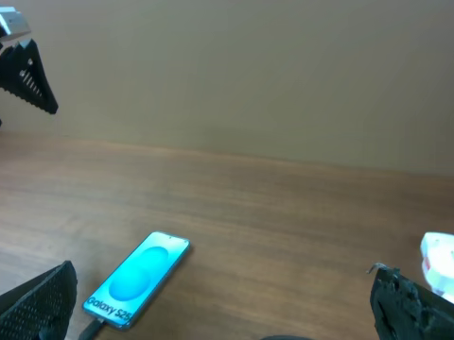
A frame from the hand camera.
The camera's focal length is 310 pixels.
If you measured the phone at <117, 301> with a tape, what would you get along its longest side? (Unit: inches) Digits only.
5.6
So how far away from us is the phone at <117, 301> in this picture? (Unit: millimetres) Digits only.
357
